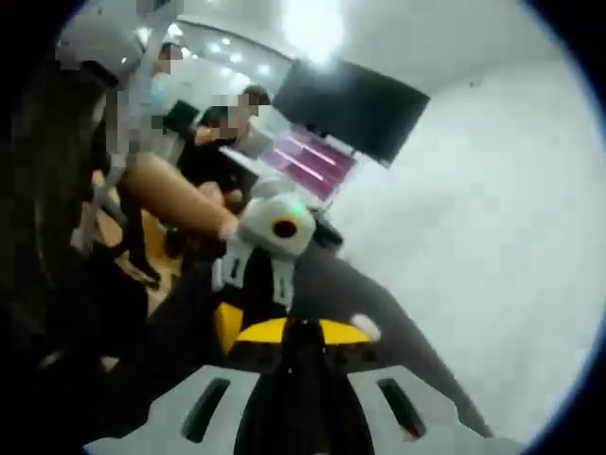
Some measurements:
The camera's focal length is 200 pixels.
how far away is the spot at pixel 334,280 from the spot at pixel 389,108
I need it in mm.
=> 630
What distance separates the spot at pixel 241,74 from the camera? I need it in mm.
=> 2104
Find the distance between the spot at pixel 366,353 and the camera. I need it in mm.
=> 68
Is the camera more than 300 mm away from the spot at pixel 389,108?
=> yes
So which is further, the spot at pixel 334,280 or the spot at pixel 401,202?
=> spot at pixel 401,202
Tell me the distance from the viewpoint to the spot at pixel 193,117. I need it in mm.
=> 1705
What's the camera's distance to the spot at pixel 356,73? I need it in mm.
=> 636
